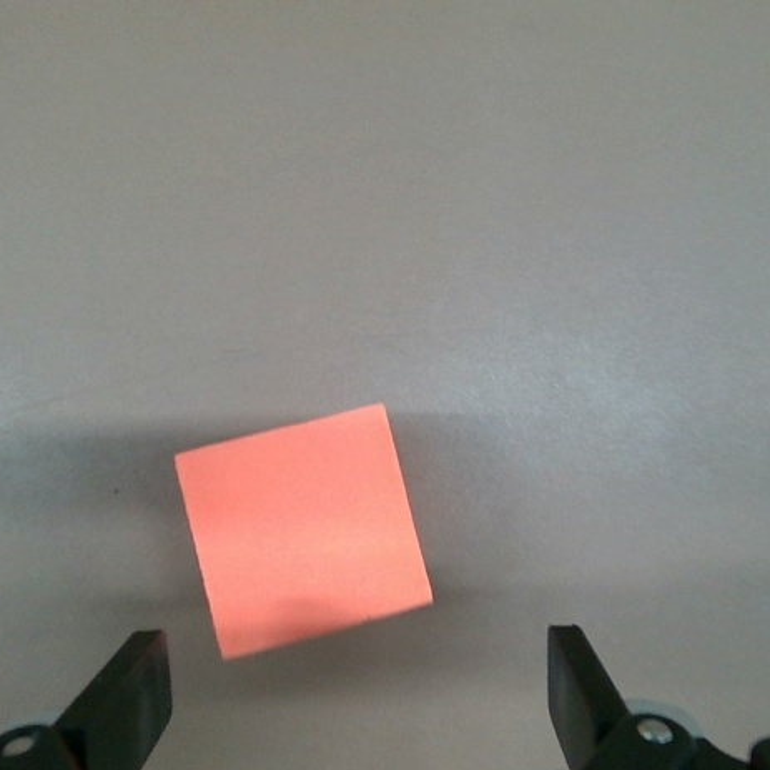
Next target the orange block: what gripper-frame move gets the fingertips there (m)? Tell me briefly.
Estimate: 0.015 meters left, 0.017 meters up and 0.014 meters forward.
